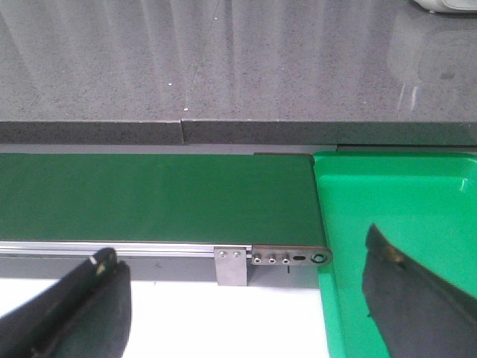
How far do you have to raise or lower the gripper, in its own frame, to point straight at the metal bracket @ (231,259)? down: 6.0 inches
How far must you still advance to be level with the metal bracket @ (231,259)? roughly 9.1 inches
